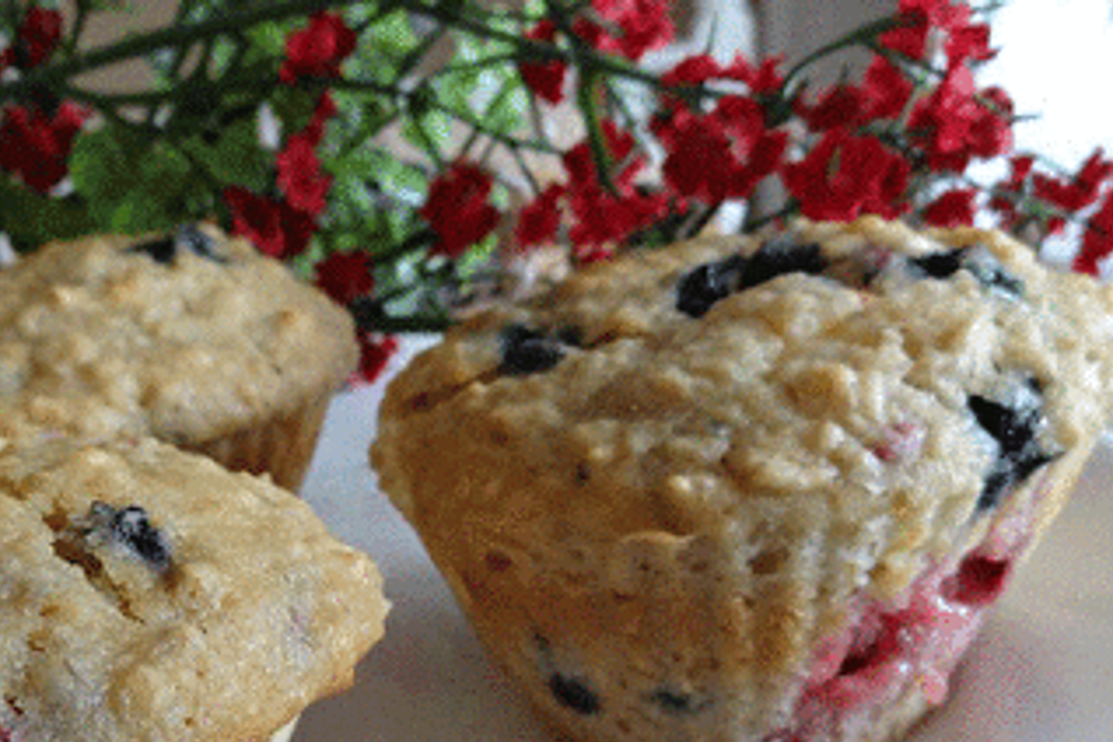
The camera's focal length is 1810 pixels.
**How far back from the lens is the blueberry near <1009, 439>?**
Approx. 16.5 centimeters

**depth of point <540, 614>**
Approx. 17.7 centimeters

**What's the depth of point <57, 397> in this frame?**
Approx. 19.2 centimeters

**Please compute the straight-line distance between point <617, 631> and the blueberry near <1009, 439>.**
Approx. 4.0 centimeters

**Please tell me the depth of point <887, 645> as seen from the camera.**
Approx. 17.3 centimeters

